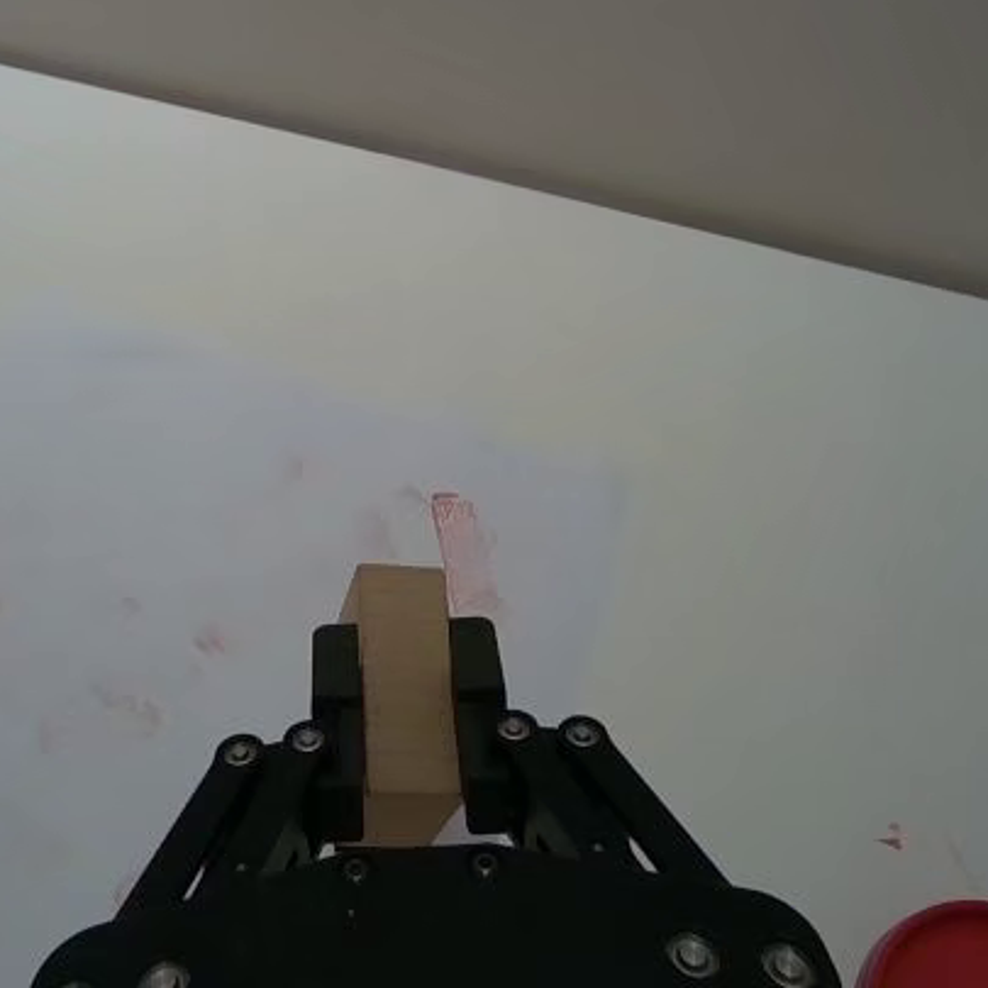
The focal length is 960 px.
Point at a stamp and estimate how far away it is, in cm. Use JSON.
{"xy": [398, 694], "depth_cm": 17.9}
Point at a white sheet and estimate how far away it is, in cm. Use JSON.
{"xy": [159, 528], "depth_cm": 30.6}
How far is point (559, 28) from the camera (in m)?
0.369
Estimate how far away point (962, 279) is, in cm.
37.9
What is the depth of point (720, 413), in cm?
34.0
